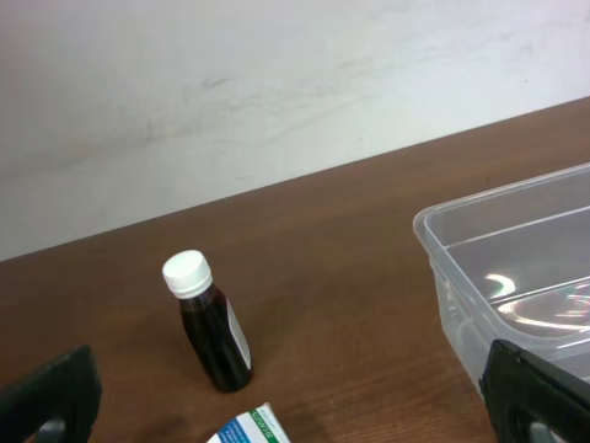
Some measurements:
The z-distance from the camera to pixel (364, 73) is 57.1 cm.
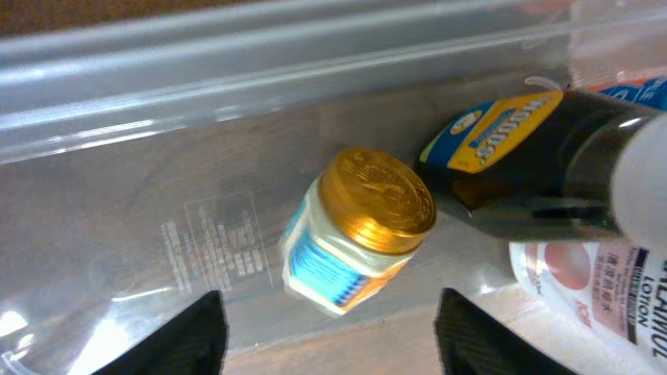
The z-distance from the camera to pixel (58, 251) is 14.9 cm.
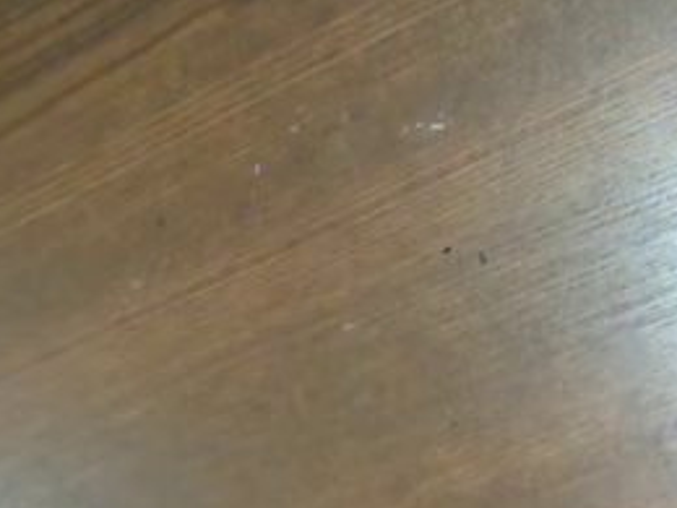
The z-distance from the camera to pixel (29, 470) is 29.9 cm.
